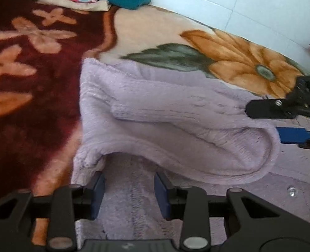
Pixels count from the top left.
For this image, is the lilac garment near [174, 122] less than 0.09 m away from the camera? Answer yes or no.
no
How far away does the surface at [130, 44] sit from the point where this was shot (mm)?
457 mm
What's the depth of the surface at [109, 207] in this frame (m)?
0.157 m
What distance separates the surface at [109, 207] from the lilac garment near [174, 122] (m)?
0.092 m
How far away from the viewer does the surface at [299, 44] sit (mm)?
858 mm
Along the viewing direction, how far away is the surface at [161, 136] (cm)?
19.6 cm
